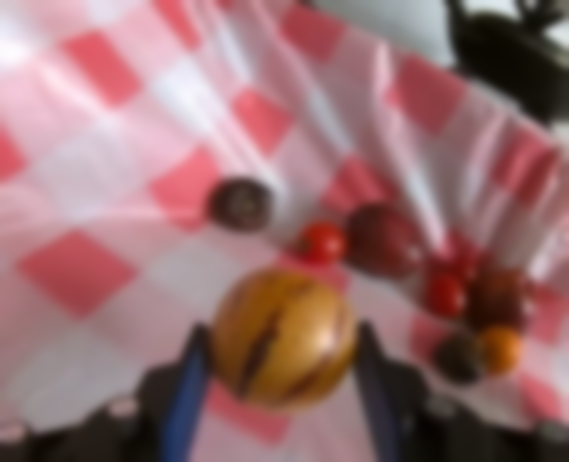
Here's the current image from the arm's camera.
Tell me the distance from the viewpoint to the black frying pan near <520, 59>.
about 16.6 inches
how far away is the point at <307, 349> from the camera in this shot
about 3.7 inches
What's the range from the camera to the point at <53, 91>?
about 7.0 inches
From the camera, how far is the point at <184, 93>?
about 10.6 inches
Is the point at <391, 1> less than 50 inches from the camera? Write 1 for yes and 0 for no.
1
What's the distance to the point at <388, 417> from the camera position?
about 3.0 inches
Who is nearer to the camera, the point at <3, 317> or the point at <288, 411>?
the point at <288, 411>
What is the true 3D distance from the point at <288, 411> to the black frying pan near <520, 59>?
about 21.0 inches
